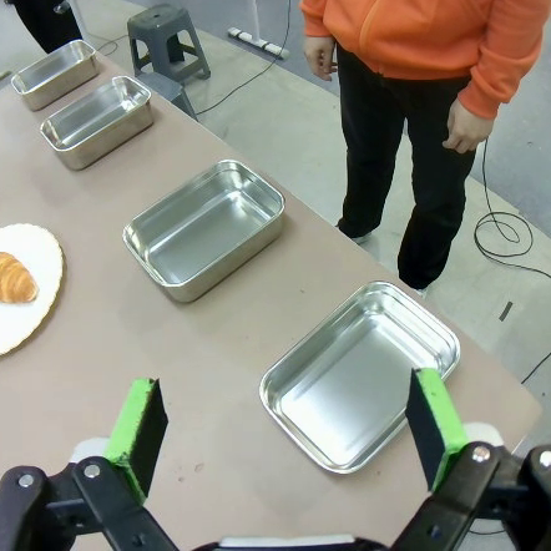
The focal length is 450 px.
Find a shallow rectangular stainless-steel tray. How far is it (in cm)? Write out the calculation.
Pixel: (338, 392)
Edge pixels: (294, 440), (424, 309)
Span in pixels = √((424 - 294)² + (440 - 309)²) = 185 px
True span ≈ 18.4 cm
Distance from the camera = focal length × true span / span in pixels = 450 × 18.4 / 185 = 44.8 cm
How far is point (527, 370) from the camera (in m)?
1.25
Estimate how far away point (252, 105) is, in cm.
208.6
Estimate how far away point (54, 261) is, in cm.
57.5
